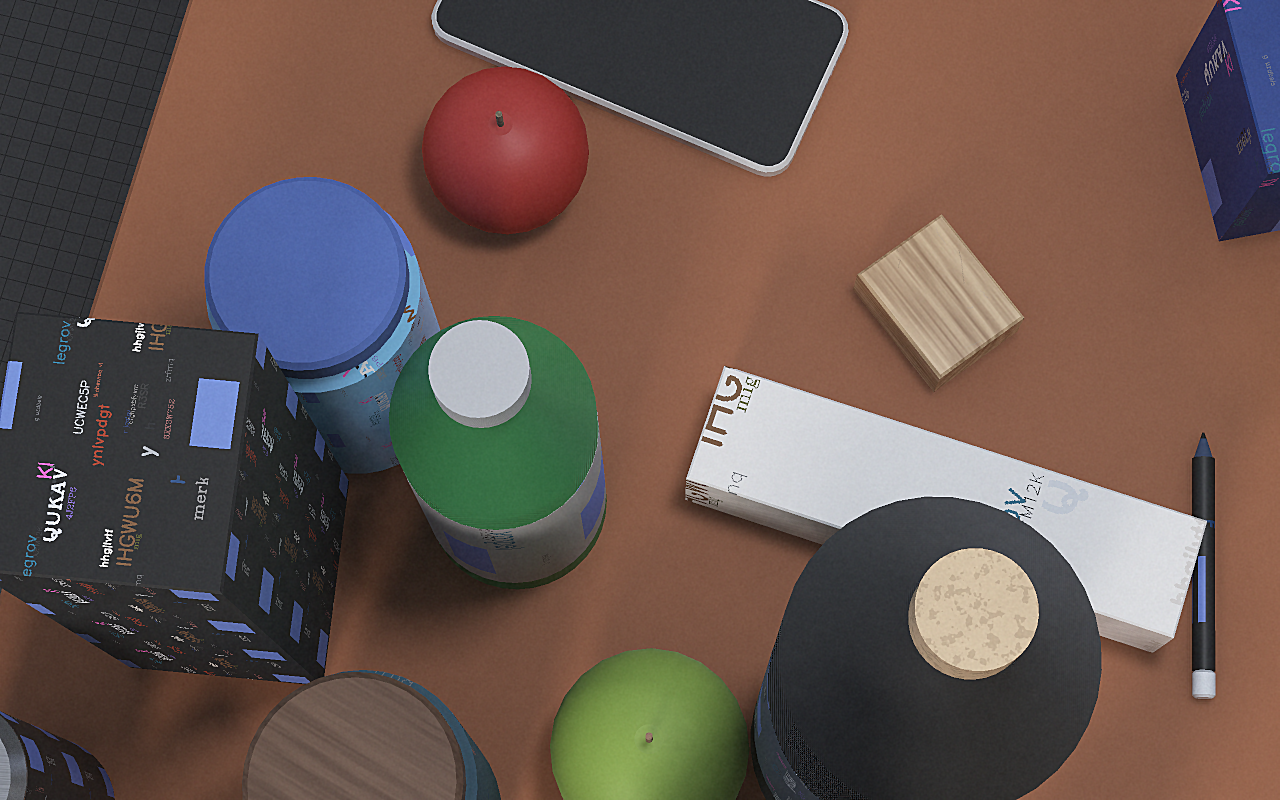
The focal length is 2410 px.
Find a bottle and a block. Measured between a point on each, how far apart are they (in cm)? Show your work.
Bottle: pixel (927, 661), depth ≈ 59.6 cm
Block: pixel (937, 303), depth ≈ 90.2 cm
Gap in the image plane ≈ 10.8 cm
Depth gap = 90.2 - 59.6 = 30.6 cm
Total distance = sqrt(gap in the image plane^2 + depth gap^2) = sqrt(10.8^2 + 30.6^2) = 32.4 cm
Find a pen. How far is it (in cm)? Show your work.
Location: (1204, 574)
Edge pixels: (1203, 432), (1203, 698)
Apparent size = 698 - 432 = 266 px
True size ≈ 10.0 cm
Depth = focal length * true size / apparent size = 2410 * 10.0 / 266 = 90.6 cm
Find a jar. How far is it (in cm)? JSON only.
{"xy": [325, 304], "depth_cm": 77.0}
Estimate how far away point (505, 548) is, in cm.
81.8
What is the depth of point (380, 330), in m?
0.769
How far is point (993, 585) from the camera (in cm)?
58.5
